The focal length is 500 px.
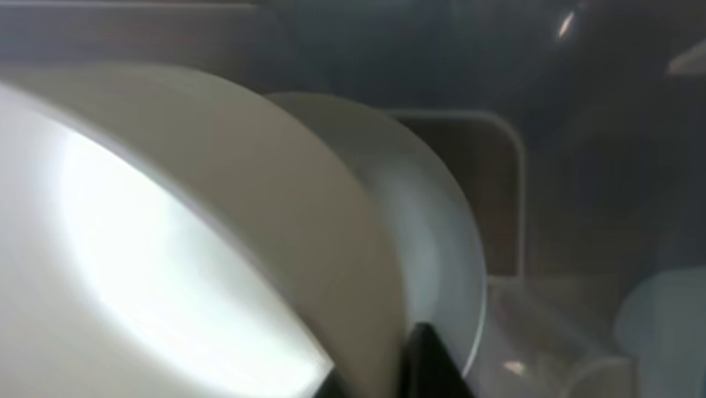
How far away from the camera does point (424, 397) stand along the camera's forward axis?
0.068 m

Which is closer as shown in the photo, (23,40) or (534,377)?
(534,377)

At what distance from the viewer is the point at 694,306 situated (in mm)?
193

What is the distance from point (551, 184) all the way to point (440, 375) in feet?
0.496

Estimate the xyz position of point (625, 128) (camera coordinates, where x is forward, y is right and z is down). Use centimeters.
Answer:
(20.1, 11.5, -3.0)

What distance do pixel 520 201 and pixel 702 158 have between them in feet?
0.257

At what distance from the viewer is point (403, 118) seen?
0.698 feet

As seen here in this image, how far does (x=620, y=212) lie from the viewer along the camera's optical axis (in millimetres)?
199

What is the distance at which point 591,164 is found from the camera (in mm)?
202

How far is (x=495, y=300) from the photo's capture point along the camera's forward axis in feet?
0.667

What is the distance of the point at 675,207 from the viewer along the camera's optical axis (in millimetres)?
196

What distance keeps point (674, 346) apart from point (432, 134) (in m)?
0.131

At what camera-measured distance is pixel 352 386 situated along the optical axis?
0.075 metres

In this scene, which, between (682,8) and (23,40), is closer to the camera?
(682,8)

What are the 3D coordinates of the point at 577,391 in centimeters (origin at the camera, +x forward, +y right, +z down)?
(19.7, 9.1, 7.7)

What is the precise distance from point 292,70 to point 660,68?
15.8 cm

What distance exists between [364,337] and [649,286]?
0.538ft

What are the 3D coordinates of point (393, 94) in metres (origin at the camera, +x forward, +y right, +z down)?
(0.214, 0.018, -0.045)

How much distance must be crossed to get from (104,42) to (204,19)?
0.154 ft

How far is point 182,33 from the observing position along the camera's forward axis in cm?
22.7

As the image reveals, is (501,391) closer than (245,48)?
Yes
